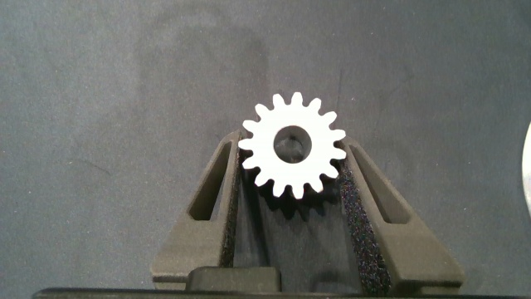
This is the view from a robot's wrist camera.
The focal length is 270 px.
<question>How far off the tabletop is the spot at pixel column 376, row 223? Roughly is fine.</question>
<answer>Its height is 5 cm.</answer>
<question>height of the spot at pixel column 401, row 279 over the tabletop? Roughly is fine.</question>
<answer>It's 7 cm up.</answer>
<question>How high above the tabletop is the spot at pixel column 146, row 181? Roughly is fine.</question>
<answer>It's 0 cm up.</answer>
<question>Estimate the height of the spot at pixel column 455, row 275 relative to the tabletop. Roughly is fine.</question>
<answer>It's 7 cm up.</answer>
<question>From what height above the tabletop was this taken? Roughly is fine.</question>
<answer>It's 13 cm up.</answer>
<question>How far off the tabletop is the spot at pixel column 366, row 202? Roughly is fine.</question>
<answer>Its height is 5 cm.</answer>
